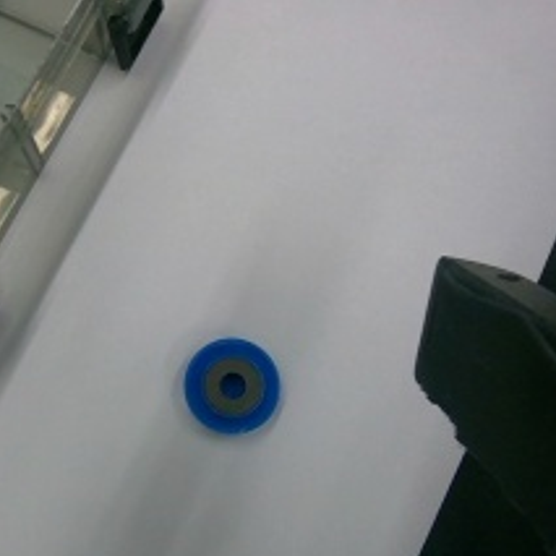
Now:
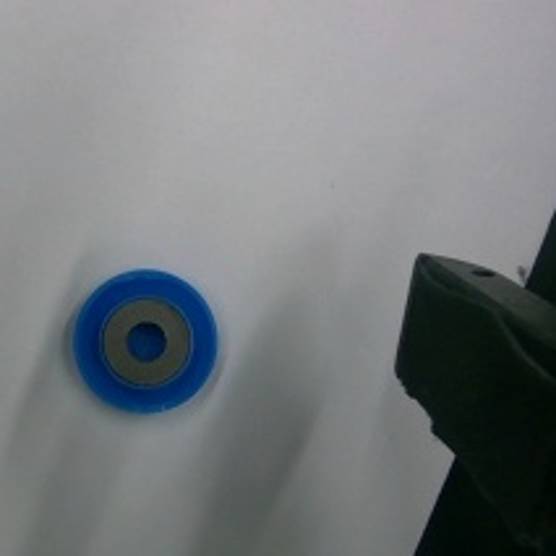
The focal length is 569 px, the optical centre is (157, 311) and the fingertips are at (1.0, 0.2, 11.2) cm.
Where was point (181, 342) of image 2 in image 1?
[255, 385]
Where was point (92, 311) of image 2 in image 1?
[196, 366]
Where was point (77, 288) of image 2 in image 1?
[185, 349]
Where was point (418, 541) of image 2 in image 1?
[421, 549]
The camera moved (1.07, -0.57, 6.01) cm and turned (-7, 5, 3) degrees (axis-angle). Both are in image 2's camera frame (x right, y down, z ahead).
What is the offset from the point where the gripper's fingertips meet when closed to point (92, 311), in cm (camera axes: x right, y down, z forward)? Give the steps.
Match in image 1: (196, 366)
Lens distortion: small
Corrected for the turn = (196, 366) rotated by (7, -5, -3) degrees = (147, 295)
Parallax in x = 147 - 92 = 55 px
Pixels from centre = 147 - 157 = -10 px
Depth = (focal length * move right - pixels from centre * move ahead) / parallax = (569 * 1.07 - (-10) * 6.01) / 55 = (608.83 - (-60.1)) / 55 = 668.93 / 55 = 12.2 cm
Right of the camera = (x - centre x) * depth / focal length = (92 - 157) * 12.2 / 569 = -1.4 cm
Down from the camera = (y - centre y) * depth / focal length = (311 - 311) * 12.2 / 569 = 0.0 cm
Offset = (right, down, depth) - fingertips = (-1.4, 0.0, 12.2) - (1.0, 0.2, 11.2) = (-2.4, -0.2, 1.0) cm
Between the fingers? maybe
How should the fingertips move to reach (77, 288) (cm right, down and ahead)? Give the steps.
Match in image 1: (185, 349)
Lens distortion: small
Corrected for the turn = (185, 349) rotated by (7, -5, -3) degrees = (135, 279)
Parallax in x = 135 - 77 = 58 px
Pixels from centre = 135 - 157 = -22 px
Depth = (focal length * move right - pixels from centre * move ahead) / parallax = (569 * 1.07 - (-22) * 6.01) / 58 = (608.83 - (-132.22)) / 58 = 741.05 / 58 = 12.8 cm
Right of the camera = (x - centre x) * depth / focal length = (77 - 157) * 12.8 / 569 = -1.8 cm
Down from the camera = (y - centre y) * depth / focal length = (288 - 311) * 12.8 / 569 = -0.5 cm
Offset = (right, down, depth) - fingertips = (-1.8, -0.5, 12.8) - (1.0, 0.2, 11.2) = (-2.8, -0.7, 1.6) cm
Between the fingers? no
